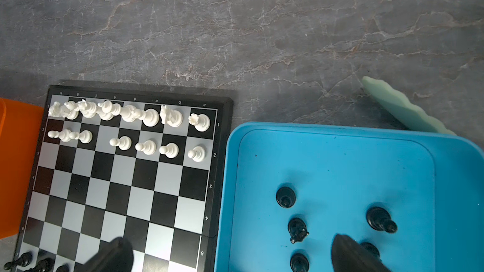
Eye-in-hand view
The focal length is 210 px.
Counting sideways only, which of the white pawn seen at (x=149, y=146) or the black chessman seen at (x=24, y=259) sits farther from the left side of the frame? the white pawn
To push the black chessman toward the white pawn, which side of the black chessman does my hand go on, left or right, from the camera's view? left
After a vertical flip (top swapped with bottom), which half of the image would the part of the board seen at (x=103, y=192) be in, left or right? left
